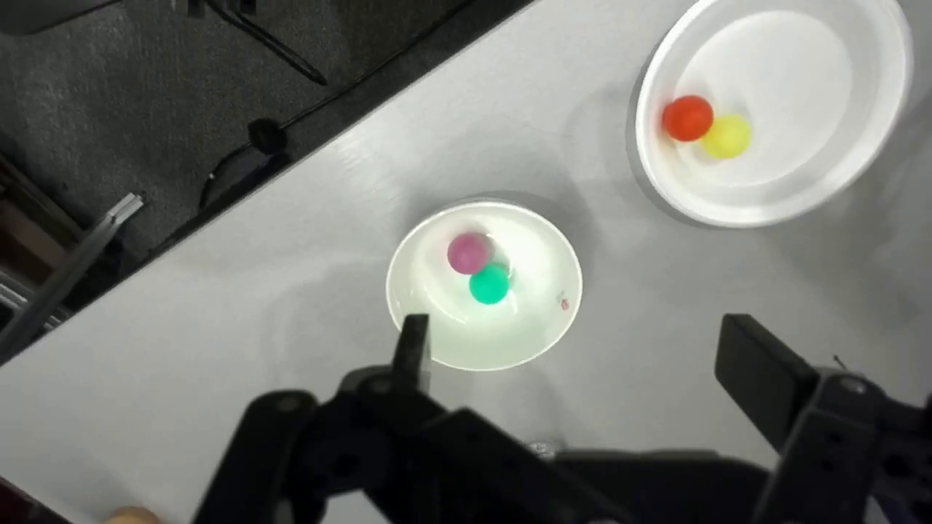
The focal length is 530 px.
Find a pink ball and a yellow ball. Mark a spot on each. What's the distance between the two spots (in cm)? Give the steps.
Pink ball: at (469, 252), depth ≈ 50.9 cm
Yellow ball: at (726, 137), depth ≈ 46.8 cm
Gap in the image plane ≈ 24.6 cm
Depth gap = 50.9 - 46.8 = 4.1 cm
Total distance = sqrt(gap in the image plane^2 + depth gap^2) = sqrt(24.6^2 + 4.1^2) = 24.9 cm
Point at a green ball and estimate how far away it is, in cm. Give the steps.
Position in the image: (488, 284)
Edges: (474, 298), (507, 272)
Size in the image = sqrt((507 - 474)^2 + (298 - 272)^2) = 42 px
Actual size ≈ 4.1 cm
Distance = focal length * actual size / size in the image = 530 * 4.1 / 42 = 51.7 cm
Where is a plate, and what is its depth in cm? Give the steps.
Position in the image: (772, 208)
Edges: (636, 114), (898, 114)
Size in the image = 898 - 636 = 262 px
Actual size ≈ 23.3 cm
Distance = focal length * actual size / size in the image = 530 * 23.3 / 262 = 47.1 cm
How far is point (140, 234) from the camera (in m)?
1.457
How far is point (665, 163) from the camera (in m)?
0.481
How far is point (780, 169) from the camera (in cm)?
50.5
